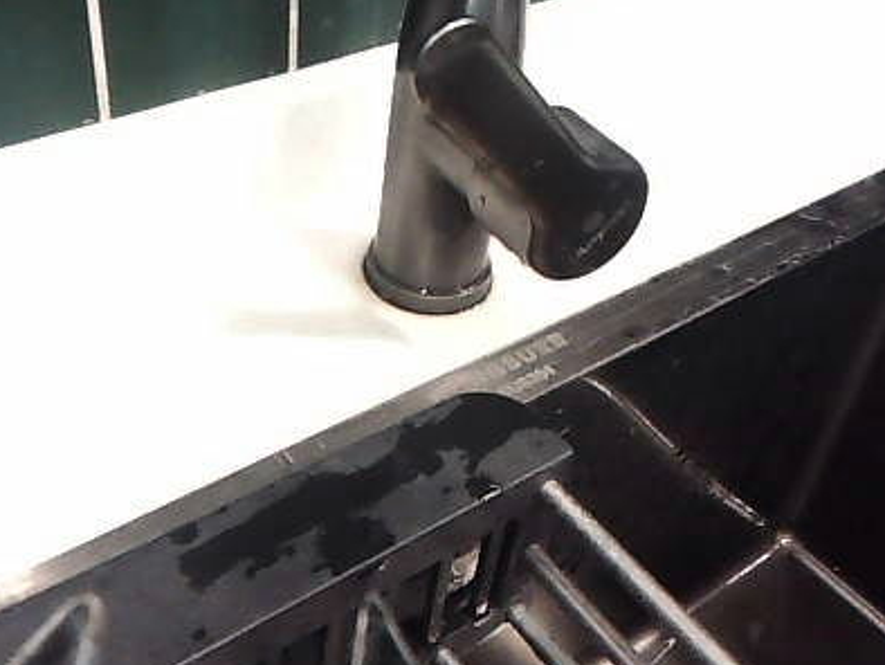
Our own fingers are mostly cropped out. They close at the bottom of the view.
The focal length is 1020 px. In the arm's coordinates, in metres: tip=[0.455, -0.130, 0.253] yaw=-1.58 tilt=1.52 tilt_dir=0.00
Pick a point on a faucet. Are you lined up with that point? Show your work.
Faucet: at (486, 160)
Going straight down, the gripper lands: below the picture
Offset right in the picture ≈ 0.045 m
Offset up in the picture ≈ 0.169 m
Picture right, in the arm's axes = (cos(yaw), sin(yaw)) = (cos(-1.58), sin(-1.58)) = (-0.009, -1.000)
Picture up, in the arm's axes = (-sin(yaw), cos(yaw)) = (1.000, -0.009)
Move = offset right × picture right + offset up × picture up = 0.045 × (-0.009, -1.000) + 0.169 × (1.000, -0.009) = (0.169, -0.047) m
New position = tip + move = (0.455, -0.130) + (0.169, -0.047) = (0.624, -0.177) m
Length of the move = √(0.169² + (-0.047)²) = 0.175 m
Lined up (within 0.02 m)? 0.175 ≥ 0.02, so no
